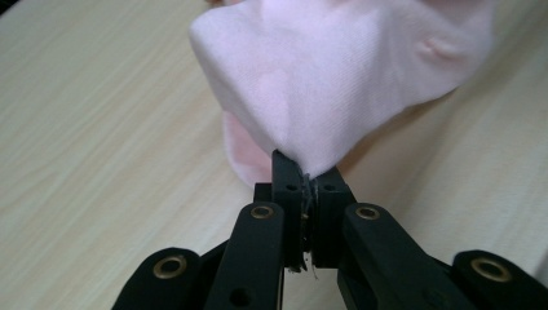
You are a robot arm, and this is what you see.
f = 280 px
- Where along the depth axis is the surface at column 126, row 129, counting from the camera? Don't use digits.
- twenty centimetres
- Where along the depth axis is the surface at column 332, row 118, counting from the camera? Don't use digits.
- nine centimetres
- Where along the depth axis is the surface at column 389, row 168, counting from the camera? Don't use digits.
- thirteen centimetres
